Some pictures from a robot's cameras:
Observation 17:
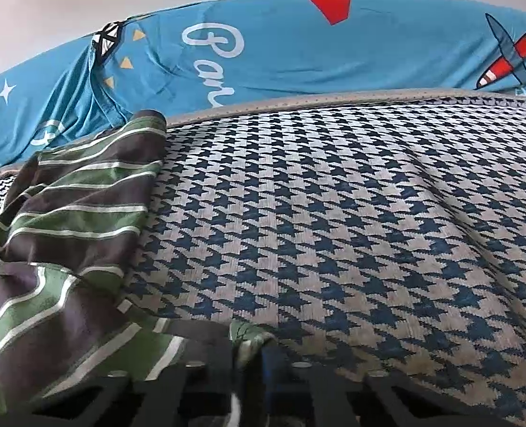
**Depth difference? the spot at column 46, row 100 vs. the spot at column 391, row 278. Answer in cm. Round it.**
26 centimetres

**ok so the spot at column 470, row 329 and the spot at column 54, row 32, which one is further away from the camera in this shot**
the spot at column 54, row 32

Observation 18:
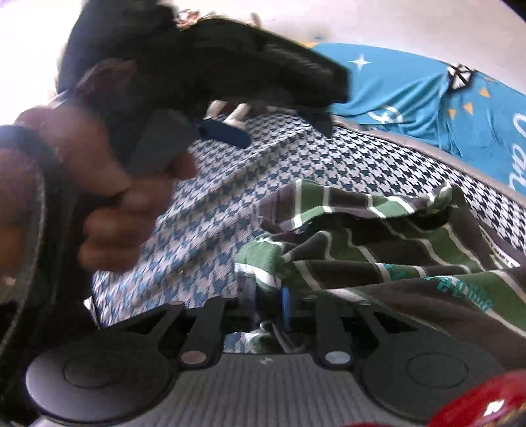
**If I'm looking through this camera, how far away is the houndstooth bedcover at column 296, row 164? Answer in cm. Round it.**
35 centimetres

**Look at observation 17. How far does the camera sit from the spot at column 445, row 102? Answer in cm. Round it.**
42 centimetres

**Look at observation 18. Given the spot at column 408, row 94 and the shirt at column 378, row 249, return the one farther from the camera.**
the spot at column 408, row 94

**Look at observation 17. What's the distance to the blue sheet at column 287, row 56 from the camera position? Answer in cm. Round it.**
44 centimetres

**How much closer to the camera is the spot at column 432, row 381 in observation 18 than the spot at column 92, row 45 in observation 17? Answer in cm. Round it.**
39 centimetres

